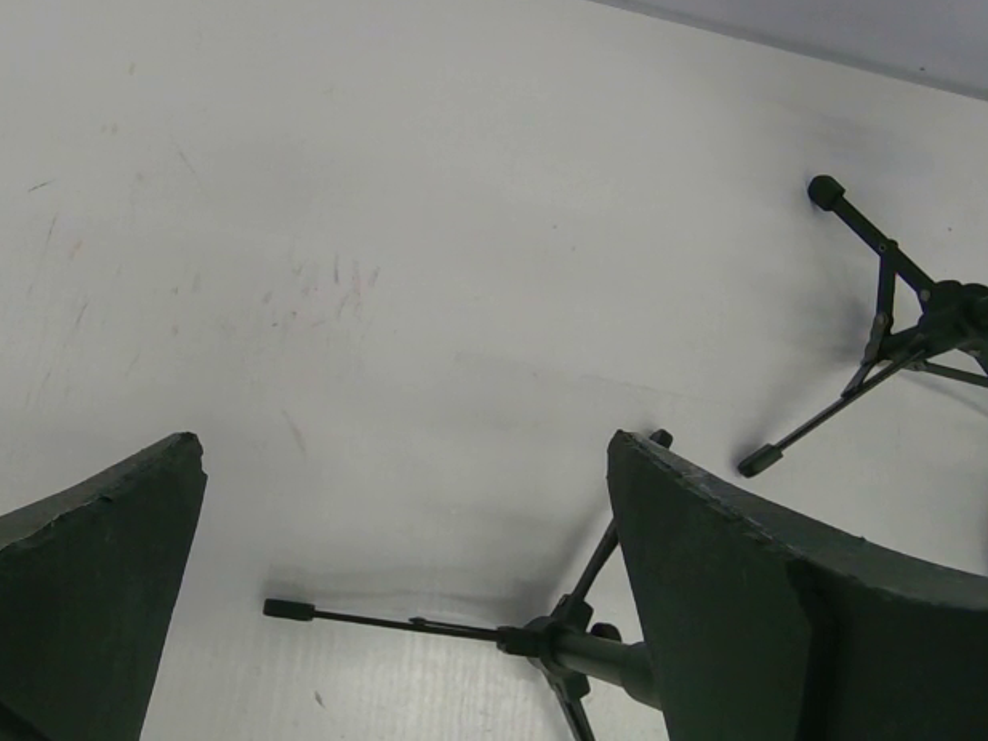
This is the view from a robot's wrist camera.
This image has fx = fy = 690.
Q: I need to center on the tripod stand at pixel (964, 312). Shift left or right? Reply in plain English.
A: From the hand's current position, the tripod stand at pixel (964, 312) is to the right.
Q: Tell me whether the jaws would still fall short of the tripod stand at pixel (964, 312) once pushed 10 centimeters along their axis.
A: Yes
